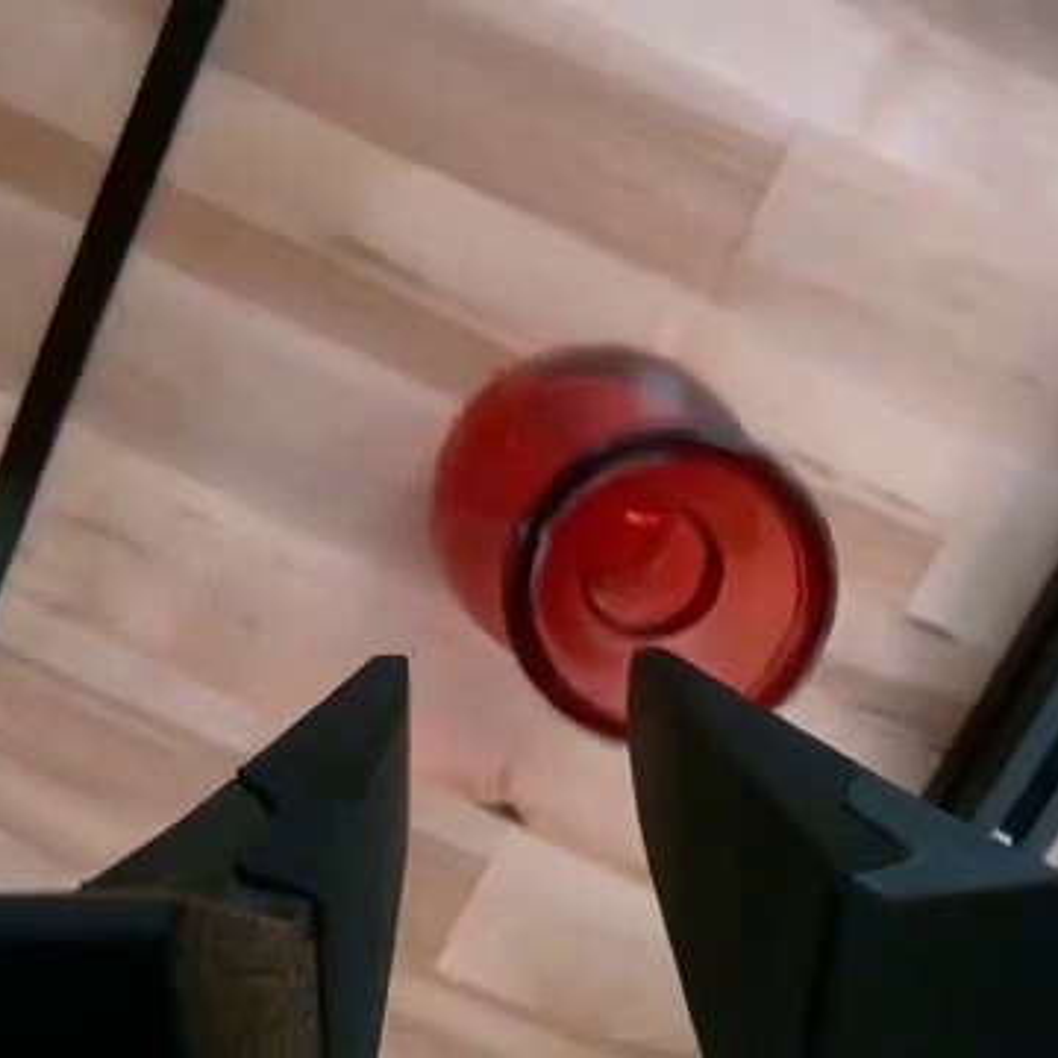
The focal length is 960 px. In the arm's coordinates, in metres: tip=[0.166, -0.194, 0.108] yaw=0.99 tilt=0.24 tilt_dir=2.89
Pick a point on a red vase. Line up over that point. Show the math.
Red vase: pixel (630, 533)
Going straight down, the gripper lands at: (521, 653)
Error right in the picture ≈ 0.015 m
Error up in the picture ≈ 0.015 m
Picture right, in the arm's axes = (cos(yaw), sin(yaw)) = (cos(0.99), sin(0.99)) = (0.549, 0.836)
Picture up, in the arm's axes = (-sin(yaw), cos(yaw)) = (-0.836, 0.549)
Move = error right × picture right + error up × picture up = 0.015 × (0.549, 0.836) + 0.015 × (-0.836, 0.549) = (-0.004, 0.021) m
Target = tip + move = (0.166, -0.194) + (-0.004, 0.021) = (0.162, -0.173) m
Length of the move = √((-0.004)² + 0.021²) = 0.021 m
Lined up before the move (within 0.02 m)? 0.021 ≥ 0.02, so no
